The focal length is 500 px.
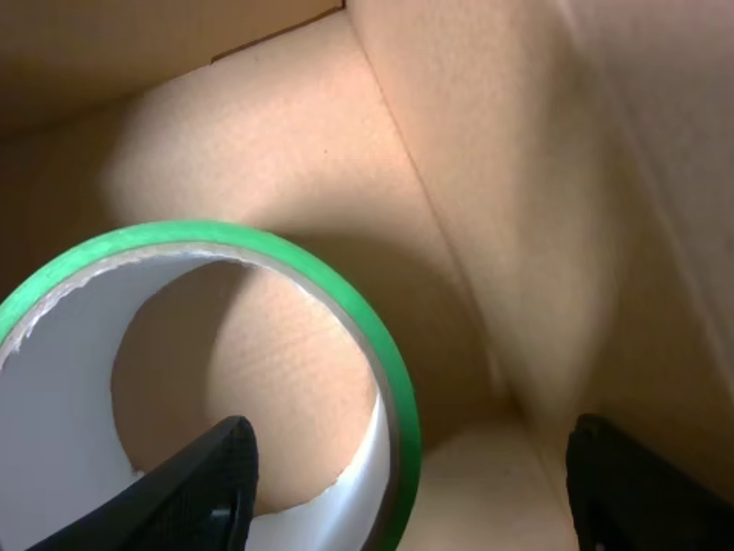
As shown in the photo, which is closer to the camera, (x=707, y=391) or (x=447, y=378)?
(x=707, y=391)

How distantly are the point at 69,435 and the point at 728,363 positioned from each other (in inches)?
5.30

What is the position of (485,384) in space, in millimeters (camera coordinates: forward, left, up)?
(146, -36, -33)

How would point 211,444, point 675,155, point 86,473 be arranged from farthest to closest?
point 86,473
point 211,444
point 675,155

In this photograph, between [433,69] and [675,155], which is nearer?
[675,155]

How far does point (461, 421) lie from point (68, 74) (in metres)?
0.136

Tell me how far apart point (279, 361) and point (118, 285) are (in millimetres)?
47

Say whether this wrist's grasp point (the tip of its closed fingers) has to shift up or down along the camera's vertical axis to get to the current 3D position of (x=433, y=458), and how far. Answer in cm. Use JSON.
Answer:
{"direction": "down", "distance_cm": 2.0}

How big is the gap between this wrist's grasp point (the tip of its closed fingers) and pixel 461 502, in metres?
0.065

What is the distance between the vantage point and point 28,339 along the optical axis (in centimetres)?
9.7

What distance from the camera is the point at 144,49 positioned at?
0.124m

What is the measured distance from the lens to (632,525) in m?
0.065

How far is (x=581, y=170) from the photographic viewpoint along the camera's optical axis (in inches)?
2.42

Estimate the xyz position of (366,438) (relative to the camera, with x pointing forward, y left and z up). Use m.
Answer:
(0.145, 0.000, -0.047)

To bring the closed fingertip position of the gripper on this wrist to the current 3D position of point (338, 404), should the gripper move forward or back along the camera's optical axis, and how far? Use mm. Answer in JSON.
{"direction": "forward", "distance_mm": 52}

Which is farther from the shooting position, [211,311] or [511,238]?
[211,311]

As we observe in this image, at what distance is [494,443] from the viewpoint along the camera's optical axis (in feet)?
0.478

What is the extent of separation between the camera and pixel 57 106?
0.133 m

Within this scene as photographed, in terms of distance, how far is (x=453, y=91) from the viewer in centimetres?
8.9

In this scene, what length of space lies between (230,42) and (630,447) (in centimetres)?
13.4

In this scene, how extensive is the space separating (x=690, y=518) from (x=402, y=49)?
9.8cm

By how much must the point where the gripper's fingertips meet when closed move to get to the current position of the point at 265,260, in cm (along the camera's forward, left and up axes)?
(0.4, 2.7, 3.7)

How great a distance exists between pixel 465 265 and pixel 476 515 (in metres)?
0.076

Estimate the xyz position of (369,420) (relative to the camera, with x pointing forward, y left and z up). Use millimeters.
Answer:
(147, -1, -43)

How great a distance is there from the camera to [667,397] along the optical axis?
6.5 centimetres

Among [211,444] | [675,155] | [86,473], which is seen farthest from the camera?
[86,473]

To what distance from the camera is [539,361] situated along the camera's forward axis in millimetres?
110
